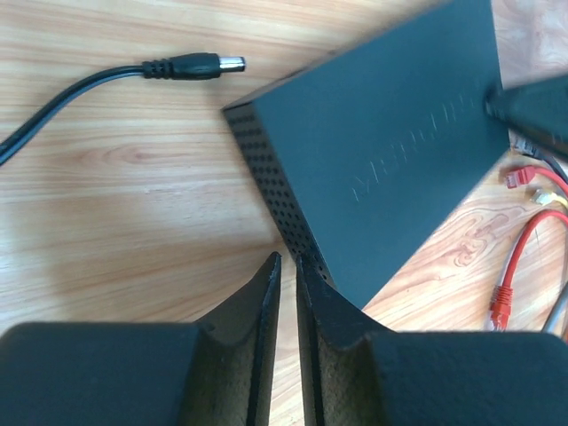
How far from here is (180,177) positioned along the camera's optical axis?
12.4cm

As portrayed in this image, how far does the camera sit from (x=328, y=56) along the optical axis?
138mm

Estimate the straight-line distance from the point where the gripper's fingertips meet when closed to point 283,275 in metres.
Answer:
0.01

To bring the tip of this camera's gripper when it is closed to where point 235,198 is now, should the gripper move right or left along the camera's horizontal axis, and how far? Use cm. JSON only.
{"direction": "left", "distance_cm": 2.0}

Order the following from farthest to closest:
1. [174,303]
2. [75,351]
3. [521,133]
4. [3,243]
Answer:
1. [521,133]
2. [174,303]
3. [3,243]
4. [75,351]

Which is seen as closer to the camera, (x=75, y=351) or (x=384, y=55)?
(x=75, y=351)

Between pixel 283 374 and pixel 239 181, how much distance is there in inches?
3.74

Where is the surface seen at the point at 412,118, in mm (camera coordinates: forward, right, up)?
(155, 55, 44)

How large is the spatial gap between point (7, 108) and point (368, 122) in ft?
0.39

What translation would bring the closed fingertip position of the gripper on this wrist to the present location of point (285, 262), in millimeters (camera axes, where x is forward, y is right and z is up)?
(7, -1, -1)

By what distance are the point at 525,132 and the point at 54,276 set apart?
22.7 cm

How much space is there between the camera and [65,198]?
104 mm

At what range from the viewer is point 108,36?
0.10m

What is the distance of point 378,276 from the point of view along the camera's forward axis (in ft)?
0.50

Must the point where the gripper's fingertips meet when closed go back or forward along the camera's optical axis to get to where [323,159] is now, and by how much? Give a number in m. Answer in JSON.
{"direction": "back", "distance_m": 0.022}

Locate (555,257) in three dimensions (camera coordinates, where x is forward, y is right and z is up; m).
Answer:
(0.362, 0.280, -0.045)

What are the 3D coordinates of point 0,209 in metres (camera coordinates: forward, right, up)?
(0.096, -0.081, 0.002)

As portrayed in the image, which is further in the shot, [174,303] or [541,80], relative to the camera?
[541,80]

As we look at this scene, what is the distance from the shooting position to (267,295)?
9.9 cm

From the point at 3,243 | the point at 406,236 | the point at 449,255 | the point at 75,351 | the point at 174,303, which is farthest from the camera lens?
the point at 449,255

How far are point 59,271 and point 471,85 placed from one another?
0.660 ft

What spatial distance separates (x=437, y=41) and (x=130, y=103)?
13.7cm

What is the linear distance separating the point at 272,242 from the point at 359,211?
0.04 m

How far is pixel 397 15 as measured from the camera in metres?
0.18

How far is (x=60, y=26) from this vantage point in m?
0.10

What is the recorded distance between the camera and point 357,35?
163 millimetres

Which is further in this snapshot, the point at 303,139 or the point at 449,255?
the point at 449,255
